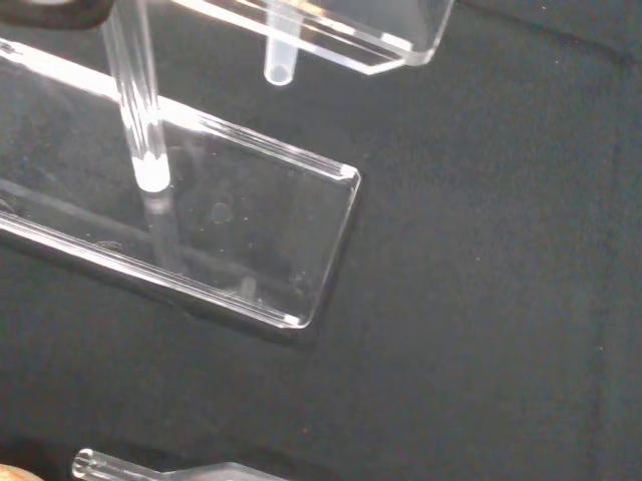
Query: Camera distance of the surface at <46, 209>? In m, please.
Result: Roughly 0.299m
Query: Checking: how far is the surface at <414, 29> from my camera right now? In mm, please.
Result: Roughly 138mm
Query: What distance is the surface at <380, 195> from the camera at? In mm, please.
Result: Roughly 334mm
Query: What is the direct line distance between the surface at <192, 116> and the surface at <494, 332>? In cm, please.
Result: Roughly 19.6cm
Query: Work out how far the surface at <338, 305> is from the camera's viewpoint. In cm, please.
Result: Roughly 30.4cm
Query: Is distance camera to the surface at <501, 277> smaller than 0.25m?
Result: No
